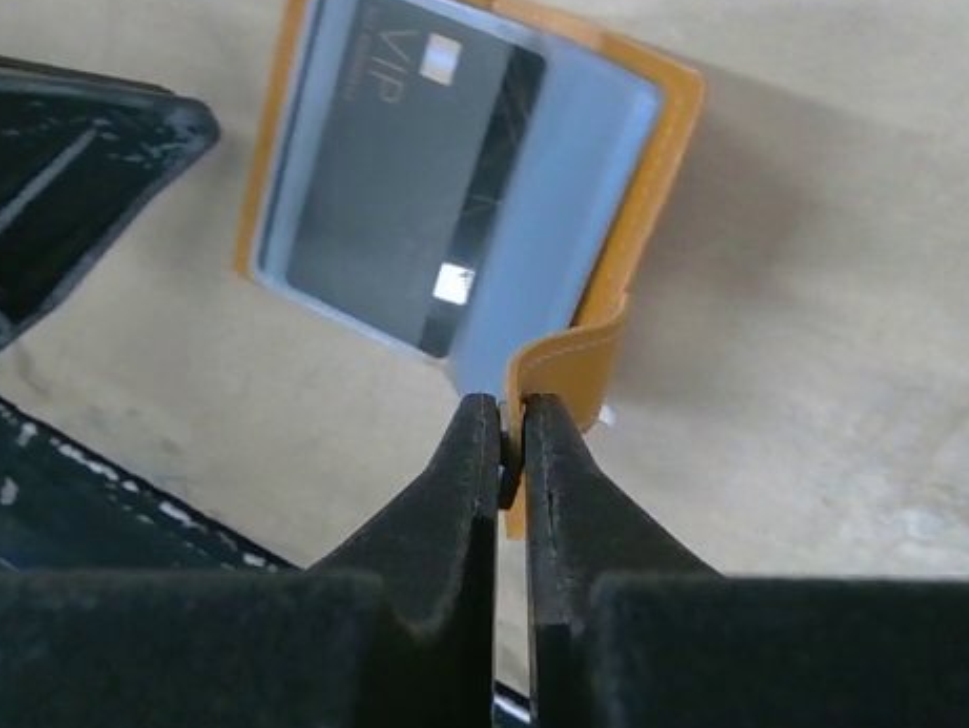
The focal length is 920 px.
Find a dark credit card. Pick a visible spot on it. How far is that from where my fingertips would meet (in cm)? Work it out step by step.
Where the fingertips would meet: at (513, 413), depth ~ 15.0 cm
Dark credit card: at (436, 95), depth ~ 23.0 cm
Ahead = object depth - fingertip depth = 23.0 - 15.0 = 8.0 cm
Right of the fingertips ~ -2.0 cm
Down from the fingertips ~ -7.2 cm
Distance = sqrt(ahead**2 + right**2 + down**2) = sqrt(8.0**2 + (-2.0)**2 + (-7.2)**2) = 10.9 cm
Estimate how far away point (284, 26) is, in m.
0.260
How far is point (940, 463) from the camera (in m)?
0.215
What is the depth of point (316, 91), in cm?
24.3
